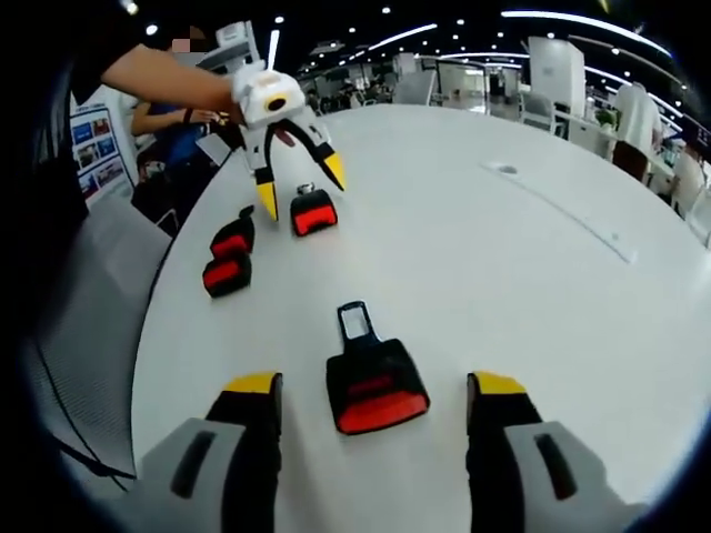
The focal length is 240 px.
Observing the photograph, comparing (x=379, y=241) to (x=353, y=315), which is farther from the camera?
(x=379, y=241)

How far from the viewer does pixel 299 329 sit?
0.564 feet

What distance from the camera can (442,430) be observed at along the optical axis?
0.105 meters

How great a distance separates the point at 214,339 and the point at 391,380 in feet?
0.537

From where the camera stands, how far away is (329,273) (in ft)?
0.689

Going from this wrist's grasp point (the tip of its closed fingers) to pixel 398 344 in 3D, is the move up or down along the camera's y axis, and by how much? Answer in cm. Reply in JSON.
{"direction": "up", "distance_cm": 2.2}

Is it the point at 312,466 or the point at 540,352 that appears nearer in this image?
the point at 312,466

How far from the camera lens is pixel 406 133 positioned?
565mm

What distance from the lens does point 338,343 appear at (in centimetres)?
15.8

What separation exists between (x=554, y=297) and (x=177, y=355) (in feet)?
1.142

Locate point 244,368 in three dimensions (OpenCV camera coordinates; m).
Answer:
(-0.091, 0.074, 0.152)

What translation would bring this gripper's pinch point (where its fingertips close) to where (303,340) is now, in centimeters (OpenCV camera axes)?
(-4.9, -1.1, 3.9)

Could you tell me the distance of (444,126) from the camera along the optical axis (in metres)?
0.619

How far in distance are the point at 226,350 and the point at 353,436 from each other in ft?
0.416

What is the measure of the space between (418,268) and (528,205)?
0.190 metres

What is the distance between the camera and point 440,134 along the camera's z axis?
524 millimetres

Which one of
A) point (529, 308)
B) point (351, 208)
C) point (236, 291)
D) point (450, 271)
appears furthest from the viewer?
point (351, 208)

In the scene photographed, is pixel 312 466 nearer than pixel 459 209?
Yes

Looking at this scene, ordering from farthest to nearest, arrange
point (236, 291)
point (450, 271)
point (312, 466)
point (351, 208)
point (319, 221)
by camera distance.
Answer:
point (351, 208)
point (319, 221)
point (236, 291)
point (450, 271)
point (312, 466)

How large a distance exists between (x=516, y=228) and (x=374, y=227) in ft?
0.518

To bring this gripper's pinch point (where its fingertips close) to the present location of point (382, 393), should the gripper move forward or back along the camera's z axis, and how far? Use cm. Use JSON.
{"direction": "back", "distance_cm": 2.4}

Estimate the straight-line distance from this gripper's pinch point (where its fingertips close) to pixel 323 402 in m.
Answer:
0.036

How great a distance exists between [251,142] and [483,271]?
11.62 inches

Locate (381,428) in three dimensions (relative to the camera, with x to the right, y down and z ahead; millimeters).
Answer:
(9, 83, 105)

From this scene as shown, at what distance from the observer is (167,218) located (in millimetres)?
1277

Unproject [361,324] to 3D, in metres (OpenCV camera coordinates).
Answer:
(-0.002, 0.036, 0.156)

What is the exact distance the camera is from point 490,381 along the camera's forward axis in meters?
0.087
